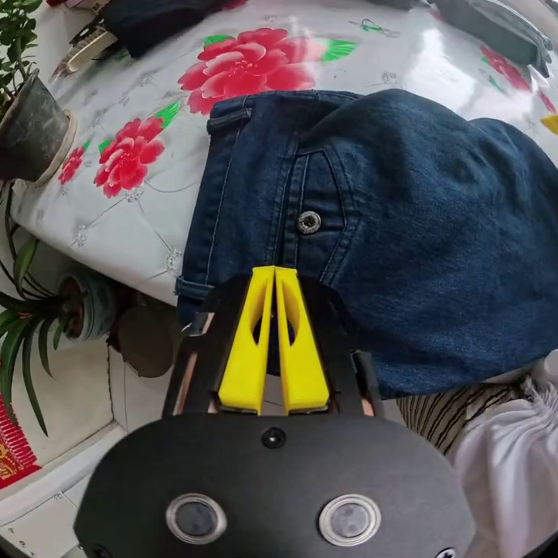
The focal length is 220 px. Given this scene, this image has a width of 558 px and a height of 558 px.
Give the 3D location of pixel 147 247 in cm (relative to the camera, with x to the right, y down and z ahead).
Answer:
(-13.1, -3.0, 19.2)

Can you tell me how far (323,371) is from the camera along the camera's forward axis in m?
0.071

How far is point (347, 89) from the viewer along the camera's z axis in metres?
0.168

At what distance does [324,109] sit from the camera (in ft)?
0.460

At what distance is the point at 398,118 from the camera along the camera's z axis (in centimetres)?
11.9

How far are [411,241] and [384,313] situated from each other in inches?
1.98

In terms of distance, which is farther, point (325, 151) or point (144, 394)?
point (144, 394)

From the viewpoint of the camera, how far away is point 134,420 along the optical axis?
45.17 inches

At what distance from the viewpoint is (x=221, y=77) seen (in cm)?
18.5

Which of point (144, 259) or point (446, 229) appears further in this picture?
point (144, 259)

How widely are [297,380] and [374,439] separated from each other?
0.101 ft

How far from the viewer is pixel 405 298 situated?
0.129 meters

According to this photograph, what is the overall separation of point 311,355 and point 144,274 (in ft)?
0.634

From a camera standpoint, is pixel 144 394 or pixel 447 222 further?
pixel 144 394

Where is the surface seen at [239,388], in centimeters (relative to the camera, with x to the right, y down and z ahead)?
(-1.3, 3.5, 6.5)

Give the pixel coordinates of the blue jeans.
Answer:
(407, 216)

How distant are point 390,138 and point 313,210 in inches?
3.12

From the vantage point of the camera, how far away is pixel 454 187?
0.118m
